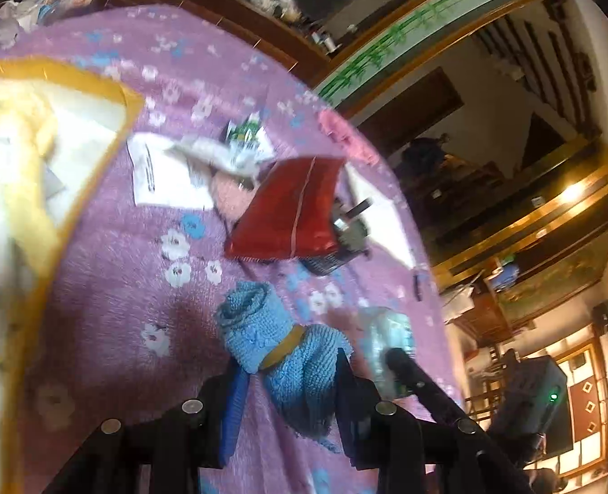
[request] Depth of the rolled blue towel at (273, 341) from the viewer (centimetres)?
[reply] 10.0
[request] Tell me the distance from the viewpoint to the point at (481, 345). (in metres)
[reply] 3.552
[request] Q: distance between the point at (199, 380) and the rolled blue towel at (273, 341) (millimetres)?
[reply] 79
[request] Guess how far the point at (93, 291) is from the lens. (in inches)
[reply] 4.8
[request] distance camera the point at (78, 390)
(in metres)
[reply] 0.089
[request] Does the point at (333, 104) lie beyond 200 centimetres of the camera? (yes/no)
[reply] No.
